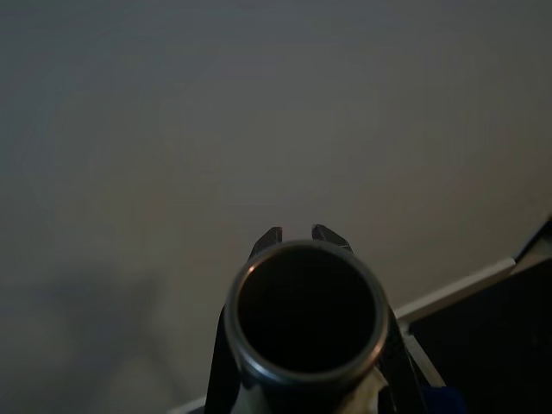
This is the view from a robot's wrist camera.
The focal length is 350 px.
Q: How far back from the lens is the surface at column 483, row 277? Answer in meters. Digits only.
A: 0.630
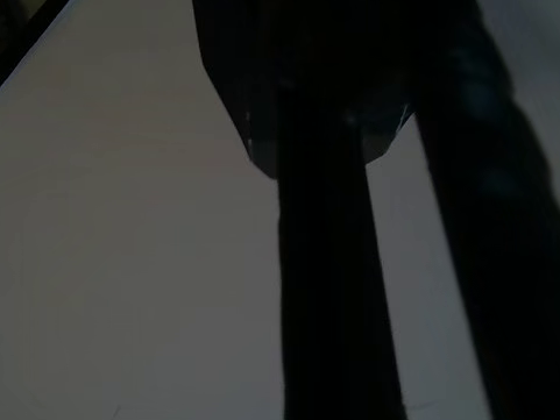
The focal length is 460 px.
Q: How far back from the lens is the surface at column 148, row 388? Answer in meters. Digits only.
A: 0.224
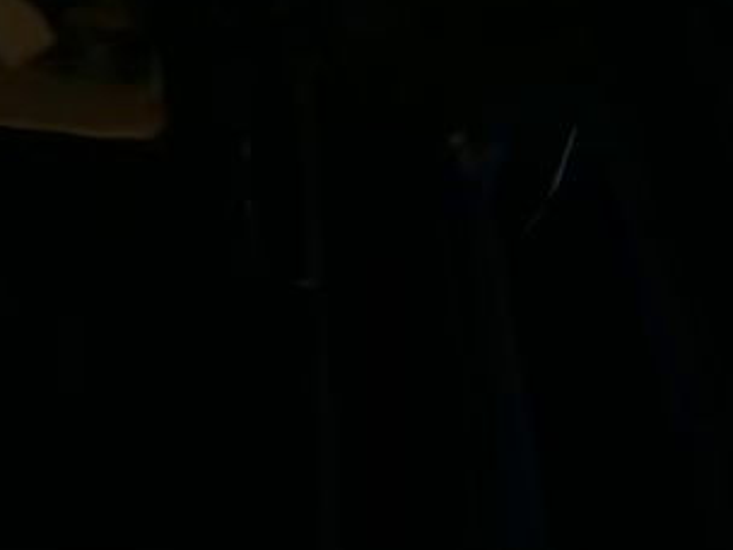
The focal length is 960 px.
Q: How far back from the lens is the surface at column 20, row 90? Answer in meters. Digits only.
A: 0.568
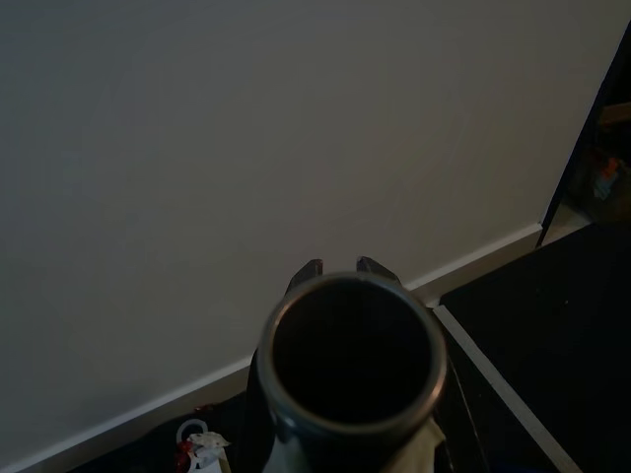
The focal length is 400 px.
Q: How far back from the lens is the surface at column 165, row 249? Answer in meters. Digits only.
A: 0.381
